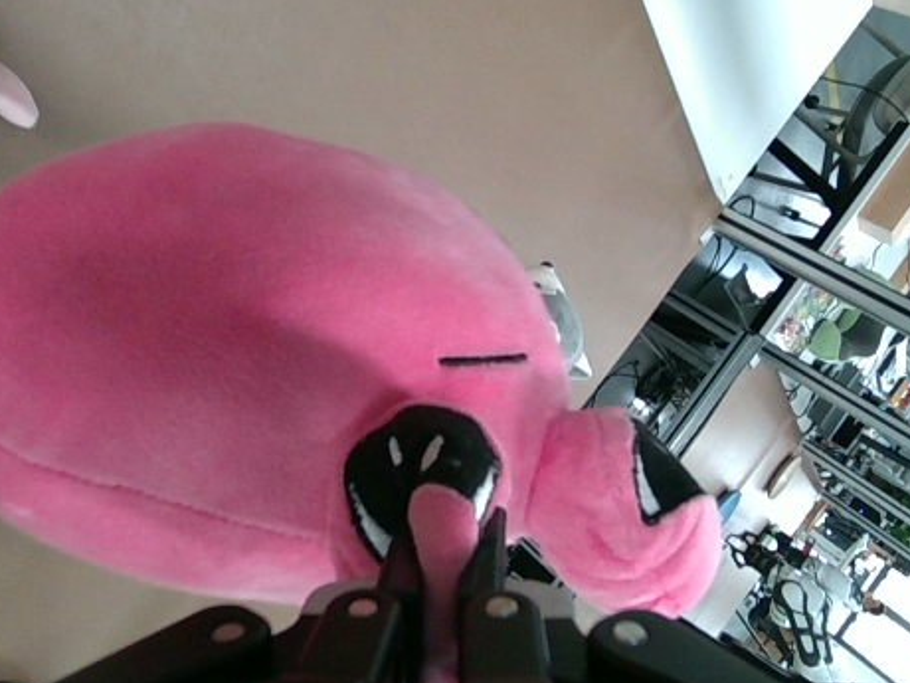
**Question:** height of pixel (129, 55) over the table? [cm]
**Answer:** 0.0 centimeters

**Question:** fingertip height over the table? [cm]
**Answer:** 44.0 centimeters

